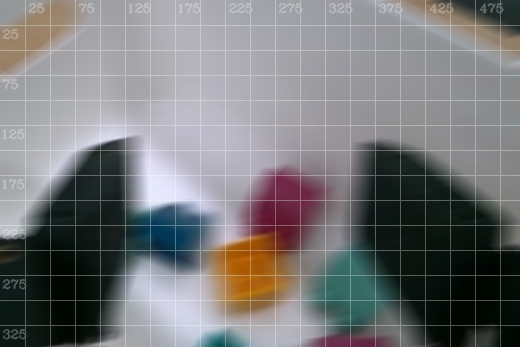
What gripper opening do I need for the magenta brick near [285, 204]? 34 millimeters
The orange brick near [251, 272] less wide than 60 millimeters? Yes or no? yes
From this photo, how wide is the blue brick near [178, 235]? 39 millimeters
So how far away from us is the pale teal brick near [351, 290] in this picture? 232 millimeters
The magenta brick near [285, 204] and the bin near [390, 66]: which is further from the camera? the magenta brick
